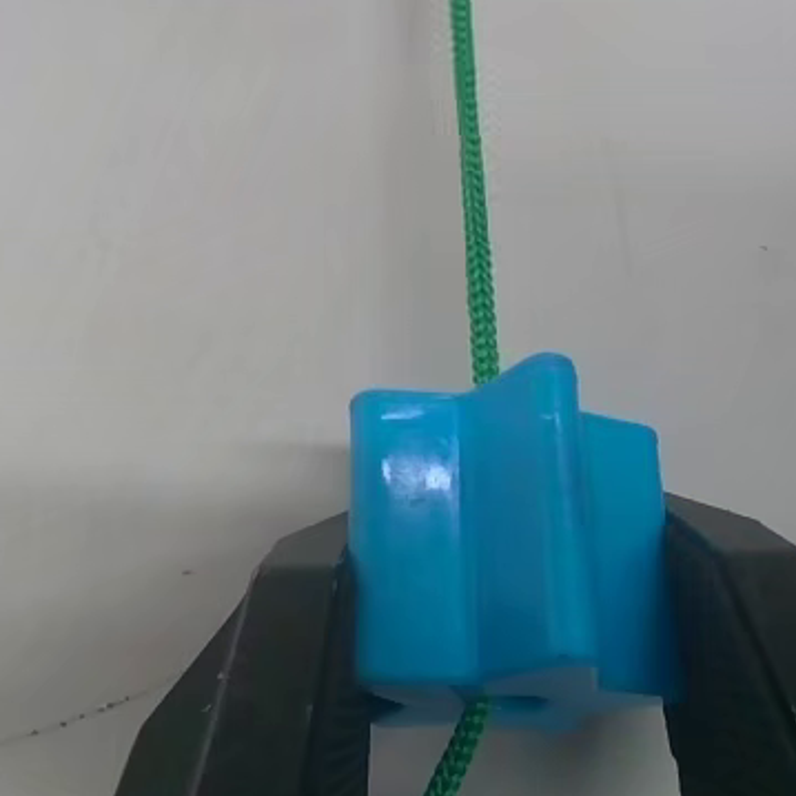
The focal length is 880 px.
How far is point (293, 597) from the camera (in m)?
0.074
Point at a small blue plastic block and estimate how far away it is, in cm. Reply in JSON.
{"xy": [506, 508], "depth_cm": 7.9}
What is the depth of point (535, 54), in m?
0.116
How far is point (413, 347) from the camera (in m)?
0.109
